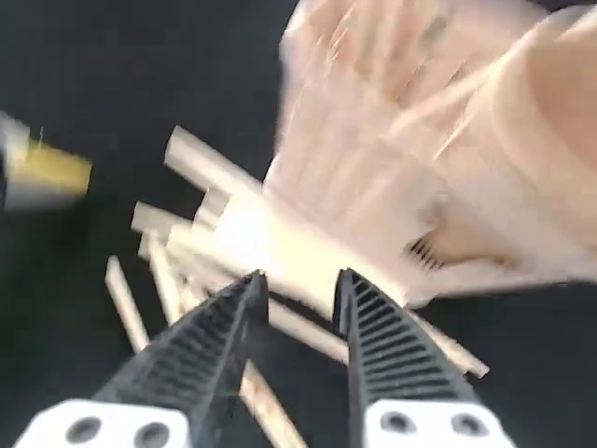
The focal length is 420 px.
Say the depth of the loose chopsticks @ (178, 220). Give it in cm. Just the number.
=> 27.0
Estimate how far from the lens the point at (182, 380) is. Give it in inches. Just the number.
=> 3.4
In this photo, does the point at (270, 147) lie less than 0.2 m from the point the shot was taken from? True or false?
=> false
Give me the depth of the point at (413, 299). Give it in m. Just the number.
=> 0.277
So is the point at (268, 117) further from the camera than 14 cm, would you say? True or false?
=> true
